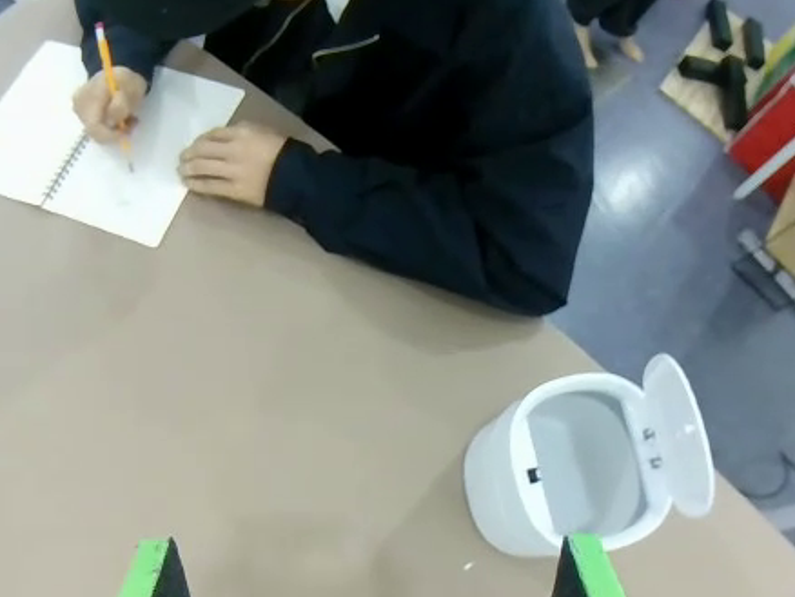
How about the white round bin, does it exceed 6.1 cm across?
yes
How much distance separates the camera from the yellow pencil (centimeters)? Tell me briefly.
Close to 54.1 cm.
